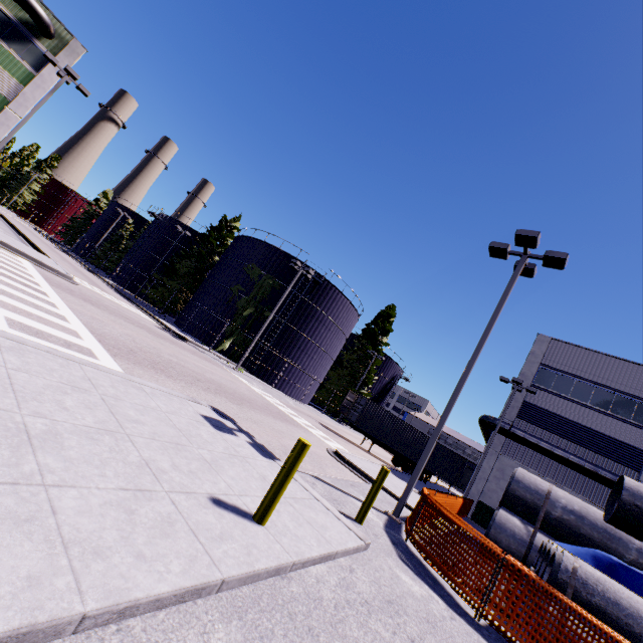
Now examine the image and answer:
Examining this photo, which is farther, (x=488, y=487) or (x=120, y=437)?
(x=488, y=487)

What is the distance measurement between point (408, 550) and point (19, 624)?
7816mm

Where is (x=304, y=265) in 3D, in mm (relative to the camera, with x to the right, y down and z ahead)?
(-1594, -5360, 30906)

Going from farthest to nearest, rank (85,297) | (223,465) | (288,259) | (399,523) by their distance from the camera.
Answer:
(288,259)
(85,297)
(399,523)
(223,465)

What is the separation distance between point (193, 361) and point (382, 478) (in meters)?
13.0

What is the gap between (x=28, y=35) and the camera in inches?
914

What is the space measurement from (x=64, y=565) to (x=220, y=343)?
2986cm

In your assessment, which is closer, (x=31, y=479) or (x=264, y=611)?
(x=31, y=479)

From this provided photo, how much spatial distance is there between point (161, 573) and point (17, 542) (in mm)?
1024

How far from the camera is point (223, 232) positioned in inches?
1647

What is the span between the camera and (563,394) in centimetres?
2370

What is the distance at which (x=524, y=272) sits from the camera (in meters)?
12.2

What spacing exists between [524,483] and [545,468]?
1256cm

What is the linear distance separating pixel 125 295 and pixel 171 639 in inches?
1347

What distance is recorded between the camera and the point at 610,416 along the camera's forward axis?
21875mm

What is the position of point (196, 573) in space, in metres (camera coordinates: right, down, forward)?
(-1.09, 2.20, 2.81)

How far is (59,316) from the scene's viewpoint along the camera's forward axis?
9.59 meters

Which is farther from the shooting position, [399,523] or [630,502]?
[399,523]

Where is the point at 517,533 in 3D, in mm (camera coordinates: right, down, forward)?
(6945, 7513, 11367)

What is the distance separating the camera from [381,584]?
505 centimetres

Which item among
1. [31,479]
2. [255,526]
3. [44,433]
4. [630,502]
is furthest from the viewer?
[630,502]

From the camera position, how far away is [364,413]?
2611 centimetres

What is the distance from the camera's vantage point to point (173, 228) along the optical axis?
46406 millimetres
